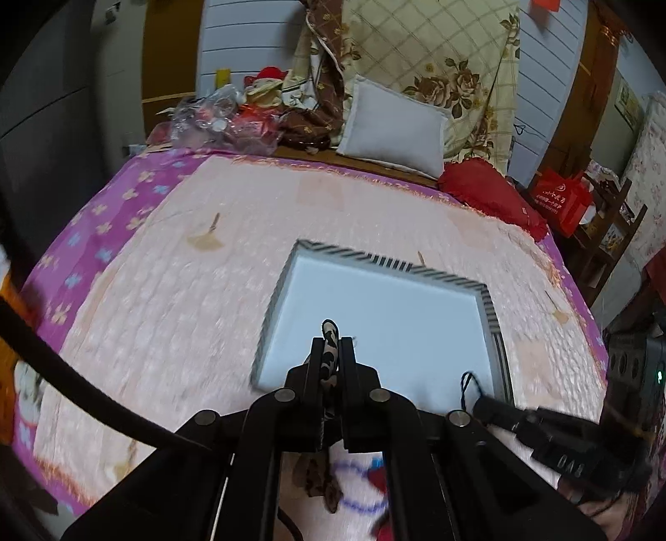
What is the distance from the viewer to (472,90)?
2.390 feet

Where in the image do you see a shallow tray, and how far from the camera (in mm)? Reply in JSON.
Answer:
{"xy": [387, 263], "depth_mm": 386}

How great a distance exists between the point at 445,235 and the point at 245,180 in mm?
468

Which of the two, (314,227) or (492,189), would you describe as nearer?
(314,227)

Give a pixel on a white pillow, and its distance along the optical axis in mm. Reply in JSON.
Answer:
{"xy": [396, 128], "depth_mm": 818}

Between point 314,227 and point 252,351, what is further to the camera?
point 314,227

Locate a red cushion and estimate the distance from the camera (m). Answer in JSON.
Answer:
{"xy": [492, 195], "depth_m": 0.679}

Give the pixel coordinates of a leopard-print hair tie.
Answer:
(330, 339)

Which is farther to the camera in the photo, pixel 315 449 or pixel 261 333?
pixel 261 333

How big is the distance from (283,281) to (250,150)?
577 millimetres

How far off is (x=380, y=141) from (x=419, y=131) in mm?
176

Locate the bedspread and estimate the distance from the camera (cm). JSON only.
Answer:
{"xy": [174, 299], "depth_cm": 30.8}

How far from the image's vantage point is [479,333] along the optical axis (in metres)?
0.35

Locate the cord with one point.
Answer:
(466,380)

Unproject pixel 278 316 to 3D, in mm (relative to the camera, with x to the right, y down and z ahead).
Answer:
(-69, 58, 318)

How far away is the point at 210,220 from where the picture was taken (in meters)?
0.43

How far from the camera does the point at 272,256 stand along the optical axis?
0.40m

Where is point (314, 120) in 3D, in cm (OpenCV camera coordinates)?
(-6.3, -51.3, 76.7)

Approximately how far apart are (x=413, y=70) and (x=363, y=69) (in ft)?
0.65

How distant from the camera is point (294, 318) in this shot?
323mm

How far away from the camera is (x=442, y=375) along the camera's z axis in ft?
0.97

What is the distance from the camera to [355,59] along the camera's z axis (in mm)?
735

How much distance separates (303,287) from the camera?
0.36m
